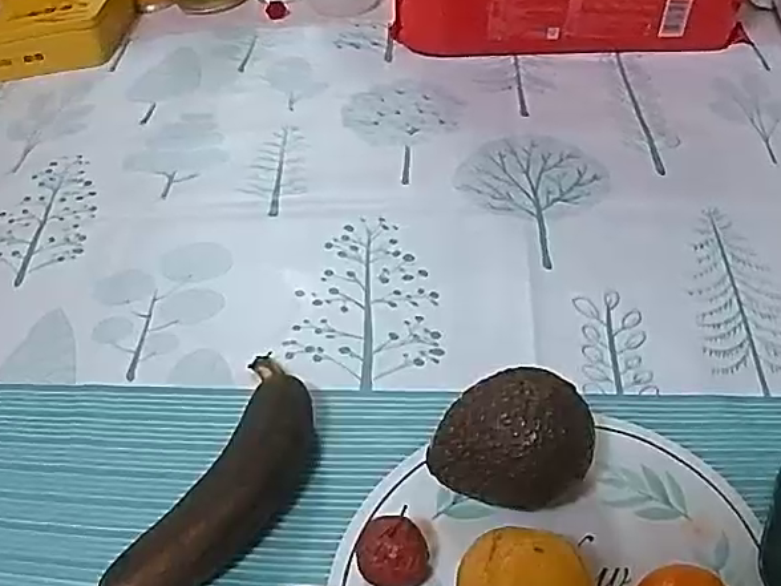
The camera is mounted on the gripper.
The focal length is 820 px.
Suppose the image were accidentally flipped top-to-bottom. On which side of centre would the avocado then be, left or right? Return JSON. Answer: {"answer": "right"}
Which half of a non-mirrored copy of this photo contains the avocado, right or left? Return JSON. Answer: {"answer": "right"}
Suppose the picture is rotated 270 degrees clockwise. Is the yellow box at (x=44, y=27) then in the bottom or top half? Return JSON. Answer: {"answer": "bottom"}
